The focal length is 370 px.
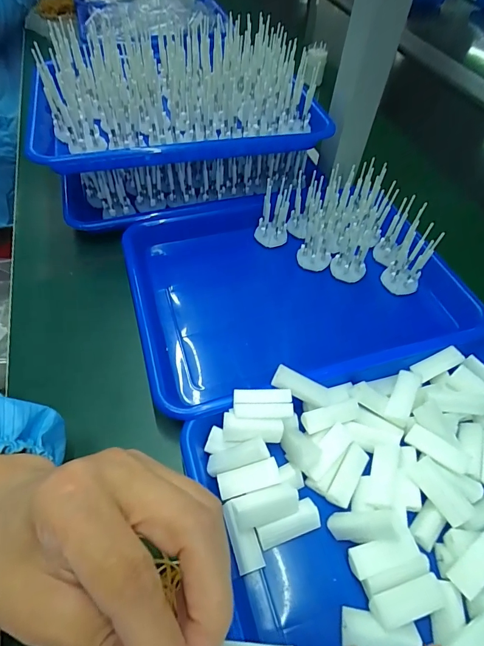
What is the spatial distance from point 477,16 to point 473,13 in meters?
0.018

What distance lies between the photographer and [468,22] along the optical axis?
46.17 inches

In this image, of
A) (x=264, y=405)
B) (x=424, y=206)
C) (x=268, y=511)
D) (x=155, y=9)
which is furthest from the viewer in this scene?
(x=155, y=9)

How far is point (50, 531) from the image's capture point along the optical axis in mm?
127

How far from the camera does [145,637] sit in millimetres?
110

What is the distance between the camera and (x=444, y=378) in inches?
13.38

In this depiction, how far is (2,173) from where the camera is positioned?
3.194 ft

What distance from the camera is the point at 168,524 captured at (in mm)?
134

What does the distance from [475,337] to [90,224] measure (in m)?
0.420

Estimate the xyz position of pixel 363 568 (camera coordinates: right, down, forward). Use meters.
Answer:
(0.080, 0.161, 0.245)

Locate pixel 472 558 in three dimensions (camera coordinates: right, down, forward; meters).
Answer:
(0.151, 0.154, 0.244)

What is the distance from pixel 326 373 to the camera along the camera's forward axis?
32.3 centimetres

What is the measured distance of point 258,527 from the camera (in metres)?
0.258

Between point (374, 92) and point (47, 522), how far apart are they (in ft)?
1.626

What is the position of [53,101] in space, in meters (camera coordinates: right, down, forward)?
(-0.206, -0.242, 0.407)

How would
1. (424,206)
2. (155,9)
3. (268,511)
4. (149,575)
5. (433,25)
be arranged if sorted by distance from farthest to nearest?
(433,25)
(155,9)
(424,206)
(268,511)
(149,575)

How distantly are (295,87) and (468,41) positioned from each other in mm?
1254

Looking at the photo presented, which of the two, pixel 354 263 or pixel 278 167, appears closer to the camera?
pixel 354 263

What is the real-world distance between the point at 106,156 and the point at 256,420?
0.962 ft

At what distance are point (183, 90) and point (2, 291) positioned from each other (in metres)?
0.905

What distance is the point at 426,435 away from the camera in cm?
30.3

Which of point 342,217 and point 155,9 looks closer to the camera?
point 342,217
